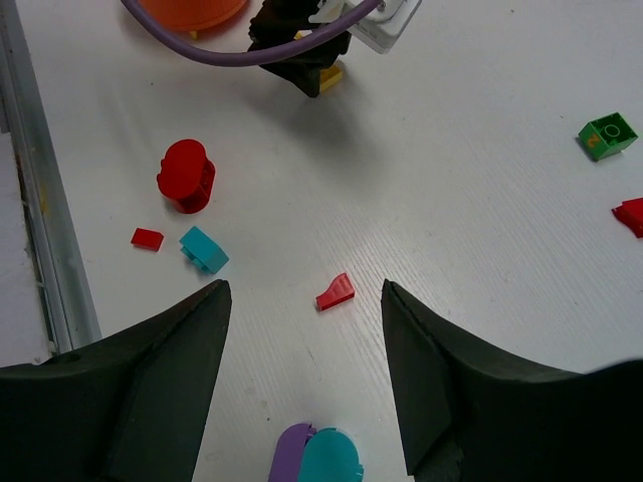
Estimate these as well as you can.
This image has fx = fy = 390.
[request] Camera-to-surface at (x=160, y=189) range (millimeters)?
[reply] About 352 millimetres.
[request] the depth at the surface at (x=187, y=400) (millimeters)?
[reply] Roughly 105 millimetres from the viewpoint.
[request] Work out how far the surface at (x=187, y=400) is from the surface at (x=160, y=189). Measure in millimeters.
[reply] Just about 285 millimetres.
[request] Which object lies further away from the lens, the surface at (x=306, y=173) or the surface at (x=186, y=34)?
[reply] Probably the surface at (x=186, y=34).
